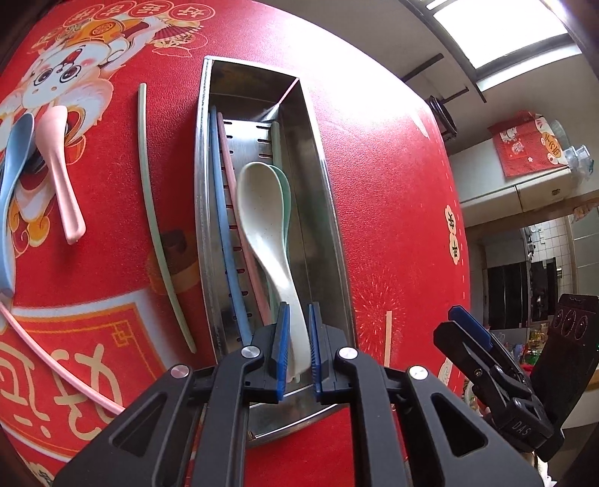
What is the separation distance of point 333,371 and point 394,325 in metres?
0.190

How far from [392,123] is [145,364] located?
437 millimetres

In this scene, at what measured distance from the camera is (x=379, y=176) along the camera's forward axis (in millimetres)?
264

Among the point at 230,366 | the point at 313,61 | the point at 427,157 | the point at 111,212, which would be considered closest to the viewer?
the point at 230,366

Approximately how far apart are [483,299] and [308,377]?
3.504 meters

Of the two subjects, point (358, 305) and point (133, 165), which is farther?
point (358, 305)

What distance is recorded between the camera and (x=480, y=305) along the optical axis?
2.340 m

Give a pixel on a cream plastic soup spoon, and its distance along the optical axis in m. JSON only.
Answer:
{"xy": [262, 210], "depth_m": 0.148}

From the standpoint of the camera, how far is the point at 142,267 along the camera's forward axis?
125 millimetres

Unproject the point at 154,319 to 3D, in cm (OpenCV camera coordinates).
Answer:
(-9.2, 4.5, 12.3)

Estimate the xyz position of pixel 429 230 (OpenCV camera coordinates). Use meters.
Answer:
(0.199, -0.028, 0.308)

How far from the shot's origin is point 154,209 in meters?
0.131

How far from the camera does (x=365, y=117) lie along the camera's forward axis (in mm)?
281

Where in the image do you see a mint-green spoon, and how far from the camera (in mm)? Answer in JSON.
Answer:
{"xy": [286, 191], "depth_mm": 161}

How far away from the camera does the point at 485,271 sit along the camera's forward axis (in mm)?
2492

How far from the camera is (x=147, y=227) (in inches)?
5.14

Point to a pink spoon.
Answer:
[60, 169]

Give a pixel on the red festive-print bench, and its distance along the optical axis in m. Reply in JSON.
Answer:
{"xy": [393, 187], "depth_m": 0.276}

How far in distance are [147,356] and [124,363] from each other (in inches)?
0.74

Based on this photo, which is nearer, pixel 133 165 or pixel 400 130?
pixel 133 165

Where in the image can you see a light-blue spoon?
[18, 147]

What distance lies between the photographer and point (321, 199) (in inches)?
6.39
